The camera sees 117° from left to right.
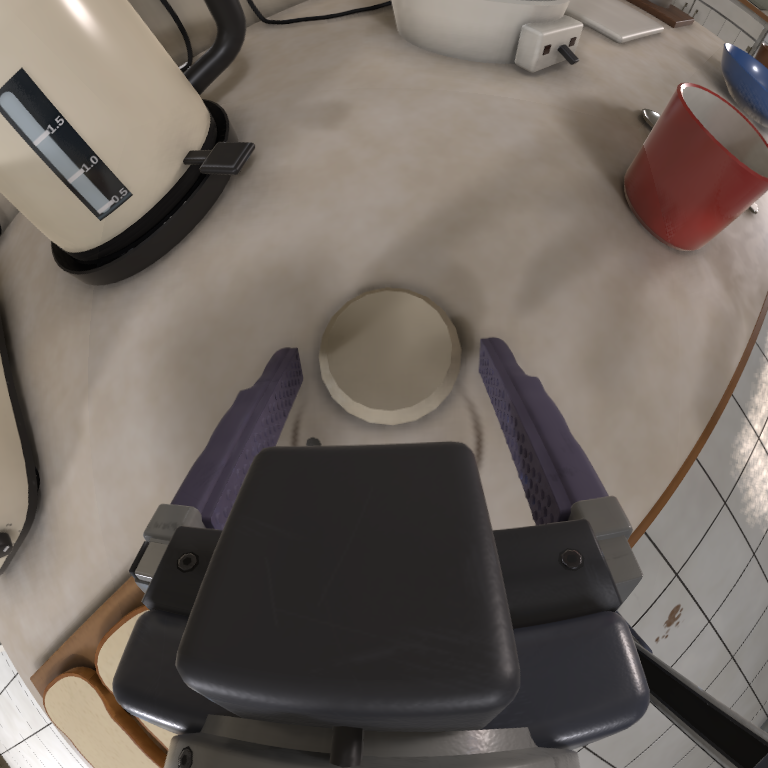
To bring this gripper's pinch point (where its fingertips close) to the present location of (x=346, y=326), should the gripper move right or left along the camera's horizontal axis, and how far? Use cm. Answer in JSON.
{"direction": "left", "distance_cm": 2.1}

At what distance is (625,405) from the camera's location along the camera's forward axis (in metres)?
0.179

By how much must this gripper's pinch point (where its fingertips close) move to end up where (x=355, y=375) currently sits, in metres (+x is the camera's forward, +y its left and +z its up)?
(0.007, 0.016, -0.007)

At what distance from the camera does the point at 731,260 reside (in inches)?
7.58

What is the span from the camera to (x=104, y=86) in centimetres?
11.2

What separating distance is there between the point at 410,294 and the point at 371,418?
0.064 m

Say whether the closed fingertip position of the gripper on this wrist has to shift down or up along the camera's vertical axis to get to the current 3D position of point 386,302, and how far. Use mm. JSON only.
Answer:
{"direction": "up", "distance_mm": 29}

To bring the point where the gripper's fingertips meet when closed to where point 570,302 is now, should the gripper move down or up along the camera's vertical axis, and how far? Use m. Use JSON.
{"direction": "up", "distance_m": 0.035}

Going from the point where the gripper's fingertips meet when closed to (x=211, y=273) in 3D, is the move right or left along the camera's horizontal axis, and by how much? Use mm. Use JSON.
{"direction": "left", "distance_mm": 110}

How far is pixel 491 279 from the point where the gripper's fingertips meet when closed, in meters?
0.080

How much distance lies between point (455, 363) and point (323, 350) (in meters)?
0.064

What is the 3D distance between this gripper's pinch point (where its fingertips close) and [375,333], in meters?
0.018

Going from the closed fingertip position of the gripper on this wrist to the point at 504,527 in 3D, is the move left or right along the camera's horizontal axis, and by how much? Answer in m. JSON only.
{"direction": "right", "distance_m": 0.057}

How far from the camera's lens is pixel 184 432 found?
192mm

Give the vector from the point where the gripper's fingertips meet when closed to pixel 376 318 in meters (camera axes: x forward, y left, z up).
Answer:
(0.013, 0.006, 0.020)

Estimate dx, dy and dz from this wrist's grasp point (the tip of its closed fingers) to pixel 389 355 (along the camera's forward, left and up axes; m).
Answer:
(0.008, 0.000, 0.002)

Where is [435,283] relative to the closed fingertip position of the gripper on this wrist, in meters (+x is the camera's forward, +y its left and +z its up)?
(0.032, -0.026, 0.044)

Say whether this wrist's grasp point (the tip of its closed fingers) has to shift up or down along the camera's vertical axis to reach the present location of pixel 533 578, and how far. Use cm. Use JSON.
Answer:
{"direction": "down", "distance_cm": 4.2}

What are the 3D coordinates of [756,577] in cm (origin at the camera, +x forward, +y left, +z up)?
(83.8, -151.2, -78.5)

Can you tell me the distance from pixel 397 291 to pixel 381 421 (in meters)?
0.064
